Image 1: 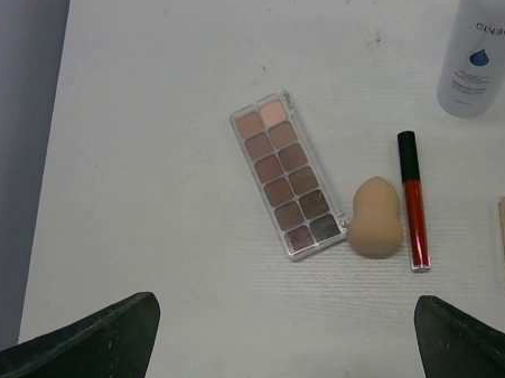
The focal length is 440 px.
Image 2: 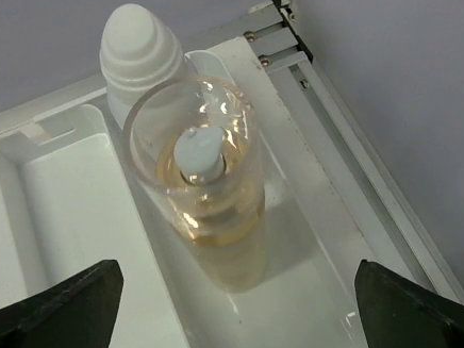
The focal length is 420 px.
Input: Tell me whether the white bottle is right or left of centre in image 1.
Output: right
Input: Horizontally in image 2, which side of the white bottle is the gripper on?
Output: right
